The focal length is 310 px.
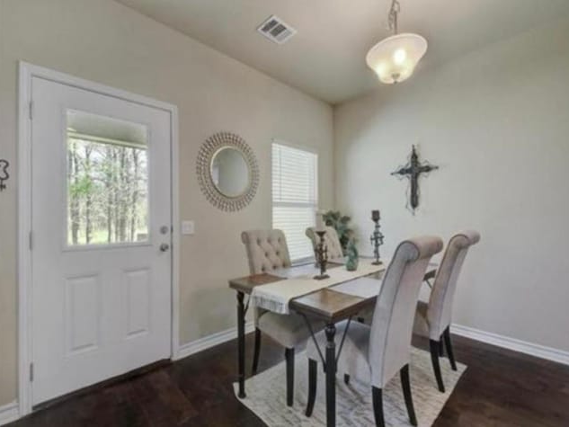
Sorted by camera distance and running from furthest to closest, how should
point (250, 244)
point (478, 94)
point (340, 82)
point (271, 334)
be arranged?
point (340, 82)
point (478, 94)
point (250, 244)
point (271, 334)

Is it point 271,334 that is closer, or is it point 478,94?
point 271,334

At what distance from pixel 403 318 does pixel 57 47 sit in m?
2.71

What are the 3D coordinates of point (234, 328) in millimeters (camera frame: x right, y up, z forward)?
(-499, -1141, 3075)

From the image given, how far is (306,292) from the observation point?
5.95ft

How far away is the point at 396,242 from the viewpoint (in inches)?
141

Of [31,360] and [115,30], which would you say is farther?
[115,30]

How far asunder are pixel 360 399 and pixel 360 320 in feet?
2.28

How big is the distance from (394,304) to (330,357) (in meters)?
0.41

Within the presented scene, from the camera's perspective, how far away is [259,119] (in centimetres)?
333

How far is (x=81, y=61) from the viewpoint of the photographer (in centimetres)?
213

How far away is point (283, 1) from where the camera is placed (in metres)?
2.27

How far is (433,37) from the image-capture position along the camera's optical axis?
8.89 feet

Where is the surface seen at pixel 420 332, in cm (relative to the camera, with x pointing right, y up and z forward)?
(95, -83, 218)

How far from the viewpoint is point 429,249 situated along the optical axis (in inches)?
59.4

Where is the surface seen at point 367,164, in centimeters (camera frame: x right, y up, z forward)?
(104, 62, 390)

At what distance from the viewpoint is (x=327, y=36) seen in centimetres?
271

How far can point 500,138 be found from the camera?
2831 millimetres

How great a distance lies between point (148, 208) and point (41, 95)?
3.21ft

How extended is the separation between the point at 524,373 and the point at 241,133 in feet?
10.3

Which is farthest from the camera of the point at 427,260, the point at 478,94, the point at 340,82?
the point at 340,82

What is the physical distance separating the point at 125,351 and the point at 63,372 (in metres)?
0.39
